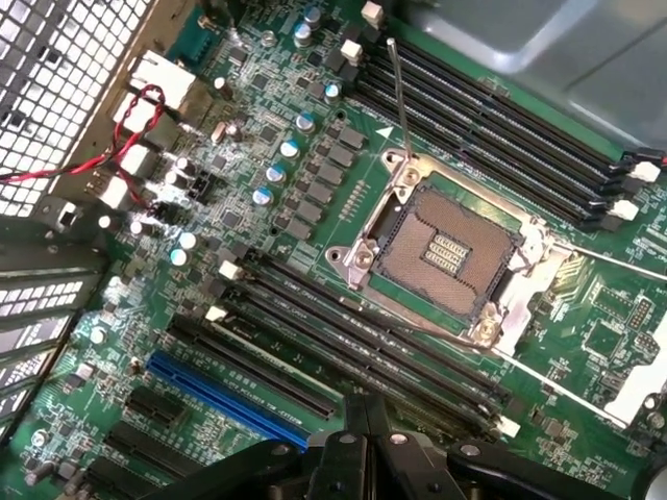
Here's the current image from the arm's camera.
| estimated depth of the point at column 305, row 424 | 0.205 m |
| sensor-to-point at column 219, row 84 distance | 0.192 m |
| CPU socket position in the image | column 442, row 245 |
